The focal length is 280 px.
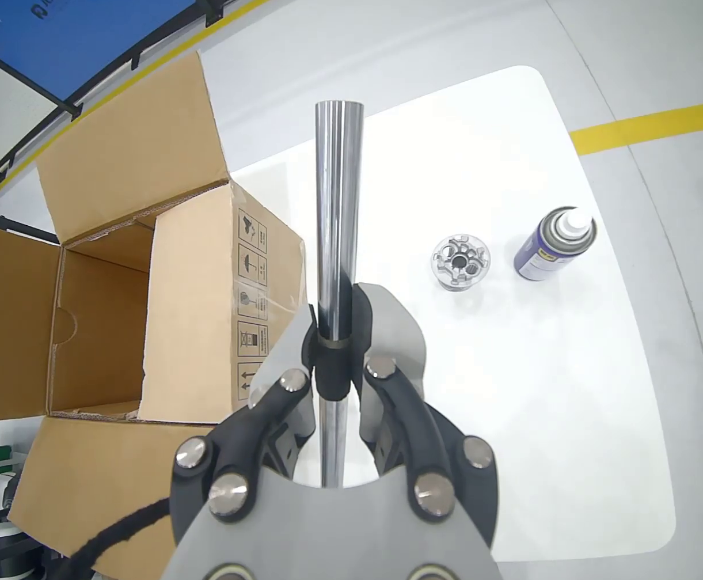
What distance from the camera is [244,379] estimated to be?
250mm

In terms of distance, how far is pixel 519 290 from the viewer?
0.324 meters

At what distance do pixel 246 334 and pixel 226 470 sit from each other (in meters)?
0.215

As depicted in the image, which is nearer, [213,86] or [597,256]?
[597,256]

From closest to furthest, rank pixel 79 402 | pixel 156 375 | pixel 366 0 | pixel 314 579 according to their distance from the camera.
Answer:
pixel 314 579, pixel 156 375, pixel 79 402, pixel 366 0

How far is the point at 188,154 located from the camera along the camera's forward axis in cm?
27.6

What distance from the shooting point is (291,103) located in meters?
1.377

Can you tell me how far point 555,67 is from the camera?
3.328ft

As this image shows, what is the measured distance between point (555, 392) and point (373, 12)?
6.041 ft

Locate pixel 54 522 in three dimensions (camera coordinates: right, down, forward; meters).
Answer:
(-0.281, 0.219, 0.226)

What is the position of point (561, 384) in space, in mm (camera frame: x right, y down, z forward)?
(224, 103, 292)

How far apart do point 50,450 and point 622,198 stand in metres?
1.416

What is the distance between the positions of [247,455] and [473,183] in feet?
1.288

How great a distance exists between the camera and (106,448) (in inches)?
9.82

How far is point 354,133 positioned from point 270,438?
3.69 inches

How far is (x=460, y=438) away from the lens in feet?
0.236

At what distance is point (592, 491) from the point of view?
26.4cm

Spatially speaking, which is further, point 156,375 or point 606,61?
point 606,61

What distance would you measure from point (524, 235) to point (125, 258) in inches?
22.10

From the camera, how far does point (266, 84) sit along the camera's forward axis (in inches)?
57.56

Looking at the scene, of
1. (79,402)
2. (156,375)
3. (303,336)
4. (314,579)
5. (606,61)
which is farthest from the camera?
(606,61)

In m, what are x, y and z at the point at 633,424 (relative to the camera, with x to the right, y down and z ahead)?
(0.285, 0.137, 0.265)

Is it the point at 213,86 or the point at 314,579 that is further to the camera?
the point at 213,86
